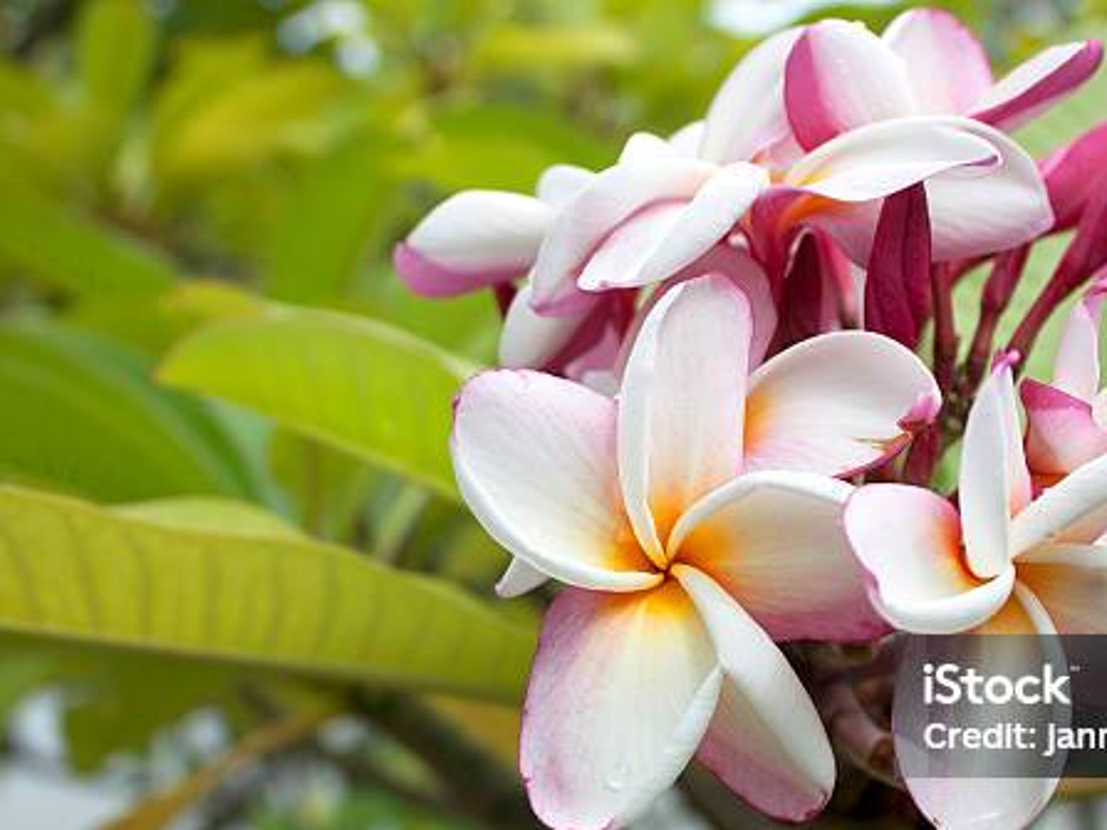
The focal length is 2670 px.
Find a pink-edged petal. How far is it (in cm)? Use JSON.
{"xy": [682, 405], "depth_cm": 34.9}
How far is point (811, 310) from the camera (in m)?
0.390
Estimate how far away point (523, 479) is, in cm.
34.9
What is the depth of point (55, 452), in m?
0.606
